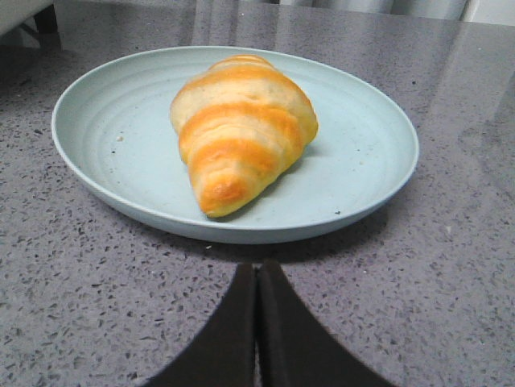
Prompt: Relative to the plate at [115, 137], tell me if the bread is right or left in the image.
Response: right

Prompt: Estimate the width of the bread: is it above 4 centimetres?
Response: yes

